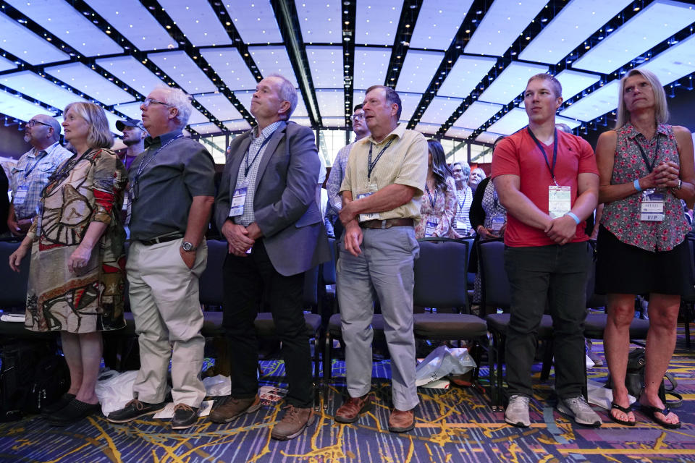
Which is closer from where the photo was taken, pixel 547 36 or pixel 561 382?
pixel 561 382

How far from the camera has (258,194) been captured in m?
2.14

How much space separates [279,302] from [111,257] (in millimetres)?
985

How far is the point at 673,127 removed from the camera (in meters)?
2.23

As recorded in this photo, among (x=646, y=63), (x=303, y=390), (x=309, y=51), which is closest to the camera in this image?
(x=303, y=390)

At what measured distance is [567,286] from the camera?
7.15ft

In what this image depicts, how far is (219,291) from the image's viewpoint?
290 centimetres

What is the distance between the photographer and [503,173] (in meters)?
2.24

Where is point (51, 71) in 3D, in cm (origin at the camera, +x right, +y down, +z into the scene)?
(-684, -371, 1012)

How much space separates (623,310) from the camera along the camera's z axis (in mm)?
2234

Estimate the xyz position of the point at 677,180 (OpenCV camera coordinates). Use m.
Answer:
(1.57, -0.24, 2.08)

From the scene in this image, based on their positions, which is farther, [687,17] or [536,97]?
[687,17]

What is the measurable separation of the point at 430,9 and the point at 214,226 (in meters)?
7.01

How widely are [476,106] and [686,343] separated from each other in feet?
35.8

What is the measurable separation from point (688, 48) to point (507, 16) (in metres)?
3.13

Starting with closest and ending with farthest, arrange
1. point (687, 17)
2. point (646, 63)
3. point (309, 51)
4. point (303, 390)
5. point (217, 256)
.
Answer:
point (303, 390) < point (217, 256) < point (687, 17) < point (646, 63) < point (309, 51)

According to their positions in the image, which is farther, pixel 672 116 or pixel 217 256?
pixel 672 116

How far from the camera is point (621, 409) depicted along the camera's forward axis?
2207 mm

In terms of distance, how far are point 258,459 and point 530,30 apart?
30.9 ft

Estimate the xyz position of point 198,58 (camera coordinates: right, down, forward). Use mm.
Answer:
(-3646, -4249, 10727)

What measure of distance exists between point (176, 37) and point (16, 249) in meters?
8.40

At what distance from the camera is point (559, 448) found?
190cm

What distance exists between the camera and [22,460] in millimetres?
1804
